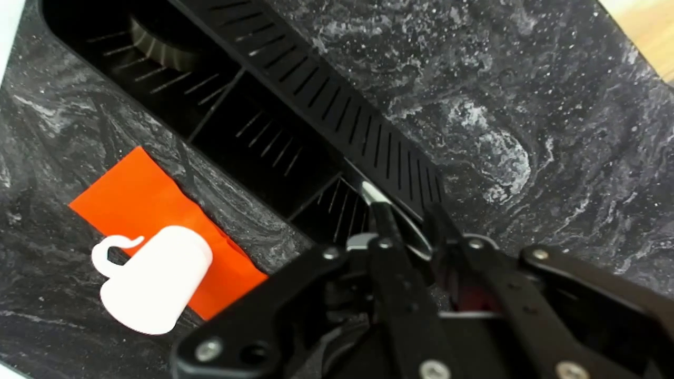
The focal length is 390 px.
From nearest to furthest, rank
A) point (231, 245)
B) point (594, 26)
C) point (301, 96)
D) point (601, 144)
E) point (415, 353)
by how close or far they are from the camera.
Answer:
1. point (415, 353)
2. point (301, 96)
3. point (594, 26)
4. point (601, 144)
5. point (231, 245)

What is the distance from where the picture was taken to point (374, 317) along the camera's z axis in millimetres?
105

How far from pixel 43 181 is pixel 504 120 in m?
0.452

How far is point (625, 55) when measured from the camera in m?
0.252

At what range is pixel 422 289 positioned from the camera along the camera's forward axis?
97 mm

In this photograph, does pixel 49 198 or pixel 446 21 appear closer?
pixel 446 21

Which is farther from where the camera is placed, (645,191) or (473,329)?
(645,191)

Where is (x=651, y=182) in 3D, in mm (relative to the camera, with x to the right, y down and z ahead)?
(235, -6, 292)

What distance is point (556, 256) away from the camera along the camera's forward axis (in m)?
0.119

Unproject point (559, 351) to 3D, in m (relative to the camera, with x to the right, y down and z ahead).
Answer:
(0.042, 0.031, 0.074)

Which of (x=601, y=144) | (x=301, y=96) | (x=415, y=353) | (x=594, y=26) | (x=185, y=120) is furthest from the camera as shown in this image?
(x=601, y=144)

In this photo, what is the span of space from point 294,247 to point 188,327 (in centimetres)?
21.7

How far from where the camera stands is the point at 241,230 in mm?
392

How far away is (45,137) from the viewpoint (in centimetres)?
37.6

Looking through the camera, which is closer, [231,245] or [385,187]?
[385,187]

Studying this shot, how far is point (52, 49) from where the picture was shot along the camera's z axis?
326mm

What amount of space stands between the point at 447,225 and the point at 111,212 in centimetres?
38.2

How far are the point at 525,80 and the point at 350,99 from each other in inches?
4.85

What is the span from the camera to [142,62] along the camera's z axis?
0.232 meters

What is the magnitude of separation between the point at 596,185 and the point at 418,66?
0.169 m

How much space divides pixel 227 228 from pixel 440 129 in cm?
23.1

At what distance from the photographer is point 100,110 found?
0.348 m

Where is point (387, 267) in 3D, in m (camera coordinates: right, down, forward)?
(0.014, 0.022, 0.109)
